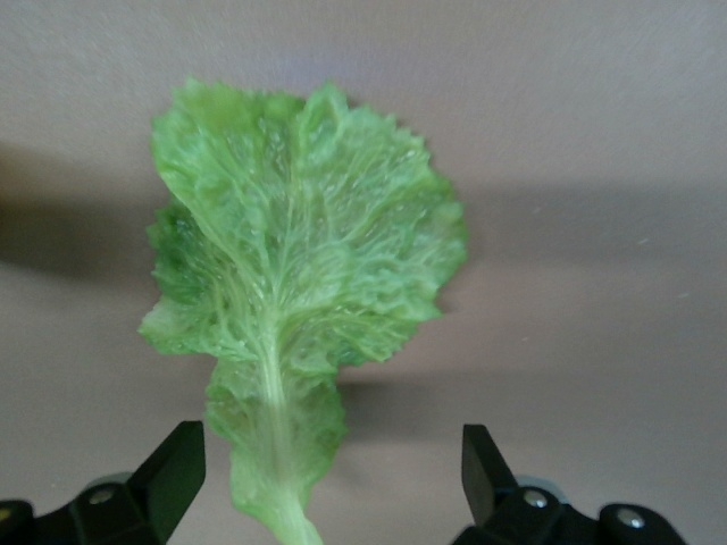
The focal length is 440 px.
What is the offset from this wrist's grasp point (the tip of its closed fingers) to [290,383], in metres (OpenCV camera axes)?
(-0.018, -0.018, 0.003)

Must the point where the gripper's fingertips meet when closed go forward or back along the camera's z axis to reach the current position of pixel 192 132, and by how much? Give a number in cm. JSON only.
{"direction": "back", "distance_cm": 2.3}

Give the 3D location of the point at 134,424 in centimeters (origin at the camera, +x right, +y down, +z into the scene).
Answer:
(-10.6, 6.8, 19.8)

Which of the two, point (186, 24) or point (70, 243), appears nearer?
point (186, 24)

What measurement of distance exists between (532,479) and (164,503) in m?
0.156

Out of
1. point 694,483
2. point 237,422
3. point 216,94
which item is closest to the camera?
point 216,94

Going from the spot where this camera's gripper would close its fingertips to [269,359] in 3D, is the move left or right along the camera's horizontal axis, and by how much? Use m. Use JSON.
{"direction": "left", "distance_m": 0.024}

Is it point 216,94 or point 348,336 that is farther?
point 348,336

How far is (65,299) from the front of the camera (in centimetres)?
18.1

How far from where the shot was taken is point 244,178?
0.147 m

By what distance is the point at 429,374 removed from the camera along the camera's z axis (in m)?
0.186

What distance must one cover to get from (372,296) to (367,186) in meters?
0.039

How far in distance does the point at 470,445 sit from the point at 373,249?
2.83 inches

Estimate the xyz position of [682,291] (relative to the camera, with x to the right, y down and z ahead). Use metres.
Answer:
(0.124, 0.007, 0.171)

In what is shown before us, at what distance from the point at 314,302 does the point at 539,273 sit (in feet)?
0.288

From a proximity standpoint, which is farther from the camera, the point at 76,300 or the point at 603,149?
the point at 76,300

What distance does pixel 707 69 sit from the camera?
148mm

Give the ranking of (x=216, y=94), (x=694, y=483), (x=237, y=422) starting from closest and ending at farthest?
(x=216, y=94), (x=237, y=422), (x=694, y=483)

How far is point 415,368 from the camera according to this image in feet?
0.608

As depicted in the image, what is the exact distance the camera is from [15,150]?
0.536ft

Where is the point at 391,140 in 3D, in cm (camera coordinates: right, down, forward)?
(0.9, -4.6, 15.2)

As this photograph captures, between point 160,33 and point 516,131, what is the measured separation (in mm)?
129

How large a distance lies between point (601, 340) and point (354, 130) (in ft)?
0.423

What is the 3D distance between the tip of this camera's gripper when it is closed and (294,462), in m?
0.022

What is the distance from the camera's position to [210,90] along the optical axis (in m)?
0.144

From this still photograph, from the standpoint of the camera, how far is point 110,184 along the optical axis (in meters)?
0.166

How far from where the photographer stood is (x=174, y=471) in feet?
0.416
